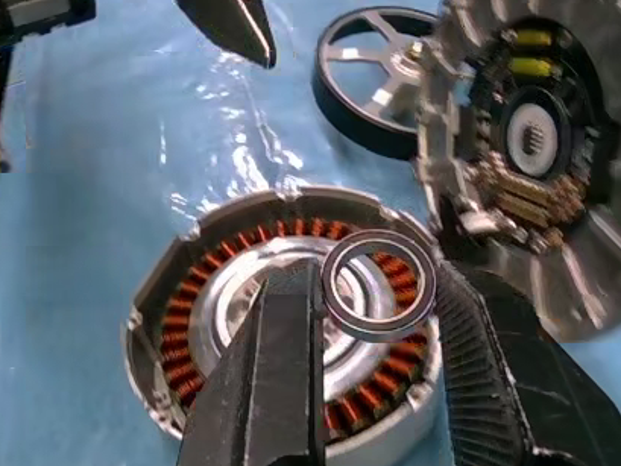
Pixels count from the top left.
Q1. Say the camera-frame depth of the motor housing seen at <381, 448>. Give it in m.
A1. 0.148 metres

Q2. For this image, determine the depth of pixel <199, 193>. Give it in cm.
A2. 26.9 centimetres

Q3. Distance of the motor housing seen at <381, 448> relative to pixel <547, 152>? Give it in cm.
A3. 8.1 centimetres

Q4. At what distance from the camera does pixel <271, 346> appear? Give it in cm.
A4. 7.2 centimetres

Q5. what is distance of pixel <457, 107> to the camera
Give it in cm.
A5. 16.3 centimetres

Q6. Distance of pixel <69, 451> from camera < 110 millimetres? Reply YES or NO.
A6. NO

